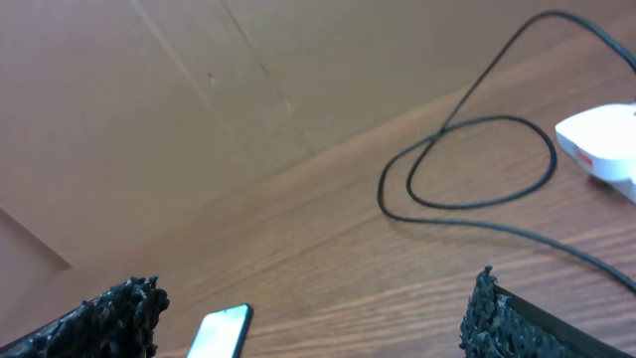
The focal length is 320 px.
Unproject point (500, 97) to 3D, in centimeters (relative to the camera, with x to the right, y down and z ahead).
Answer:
(27.2, -11.7, 47.0)

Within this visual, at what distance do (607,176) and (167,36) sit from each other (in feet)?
2.10

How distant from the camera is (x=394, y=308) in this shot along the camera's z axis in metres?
0.29

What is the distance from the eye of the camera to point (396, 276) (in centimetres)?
31.3

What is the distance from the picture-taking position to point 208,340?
0.37 metres

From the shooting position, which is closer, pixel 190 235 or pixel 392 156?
pixel 392 156

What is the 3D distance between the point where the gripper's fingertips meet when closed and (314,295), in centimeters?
27.1

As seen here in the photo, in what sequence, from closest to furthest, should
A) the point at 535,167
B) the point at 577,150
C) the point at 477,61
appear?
1. the point at 577,150
2. the point at 535,167
3. the point at 477,61

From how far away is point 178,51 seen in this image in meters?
0.58

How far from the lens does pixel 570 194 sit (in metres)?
0.28

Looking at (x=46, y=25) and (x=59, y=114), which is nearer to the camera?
(x=46, y=25)

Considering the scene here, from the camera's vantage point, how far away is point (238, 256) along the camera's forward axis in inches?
19.52

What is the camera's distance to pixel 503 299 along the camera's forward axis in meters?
0.08

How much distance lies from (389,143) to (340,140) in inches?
5.06

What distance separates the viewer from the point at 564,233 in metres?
0.26

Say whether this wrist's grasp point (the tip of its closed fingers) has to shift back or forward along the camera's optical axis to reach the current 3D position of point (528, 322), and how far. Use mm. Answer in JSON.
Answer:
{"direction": "back", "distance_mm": 26}

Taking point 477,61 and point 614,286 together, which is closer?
point 614,286

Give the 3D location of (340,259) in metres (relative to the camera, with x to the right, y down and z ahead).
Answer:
(0.029, 0.094, 0.375)

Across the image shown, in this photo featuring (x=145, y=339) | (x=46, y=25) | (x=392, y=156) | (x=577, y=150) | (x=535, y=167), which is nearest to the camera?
(x=145, y=339)

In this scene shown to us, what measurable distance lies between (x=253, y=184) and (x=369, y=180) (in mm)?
310

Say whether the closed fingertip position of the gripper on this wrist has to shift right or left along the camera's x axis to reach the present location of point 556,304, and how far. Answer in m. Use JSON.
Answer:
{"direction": "right", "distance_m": 0.169}

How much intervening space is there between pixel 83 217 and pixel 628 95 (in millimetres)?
1062

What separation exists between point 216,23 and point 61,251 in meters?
0.80

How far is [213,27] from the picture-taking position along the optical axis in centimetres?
55.8

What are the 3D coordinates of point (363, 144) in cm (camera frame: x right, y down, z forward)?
(8.6, -5.9, 58.1)

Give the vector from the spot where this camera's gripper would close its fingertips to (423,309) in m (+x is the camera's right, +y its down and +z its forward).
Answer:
(0.092, 0.077, 0.176)

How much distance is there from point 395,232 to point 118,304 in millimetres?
318
